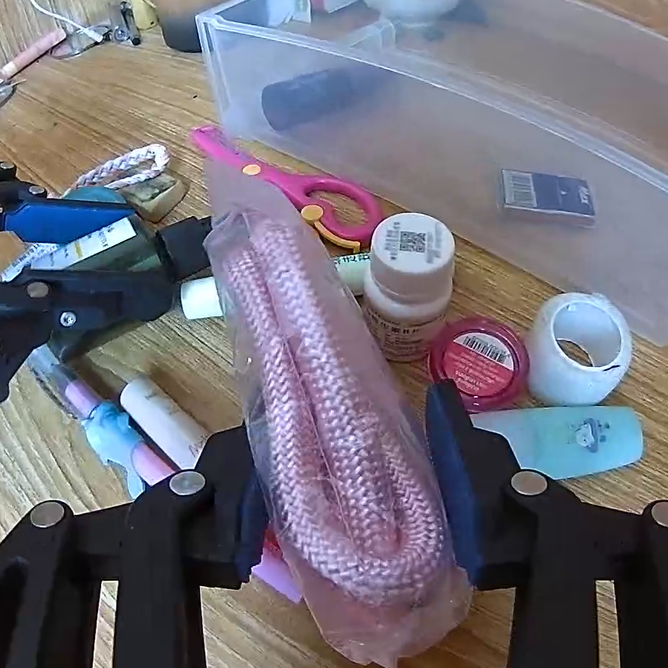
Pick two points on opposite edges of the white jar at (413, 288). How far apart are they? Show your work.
Physical span ~ 2.8 cm
Edges: (364, 279), (451, 295)
Apparent span = sqrt((451 - 364)**2 + (295 - 279)**2) = 88 px
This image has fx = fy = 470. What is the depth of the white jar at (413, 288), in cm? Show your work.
Depth = focal length * physical span / apparent span = 470 * 2.8 / 88 = 15.0 cm
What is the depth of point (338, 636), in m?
0.080
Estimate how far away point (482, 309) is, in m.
0.184
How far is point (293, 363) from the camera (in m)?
0.102
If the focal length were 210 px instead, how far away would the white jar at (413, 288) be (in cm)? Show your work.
Depth = focal length * physical span / apparent span = 210 * 2.8 / 88 = 6.7 cm
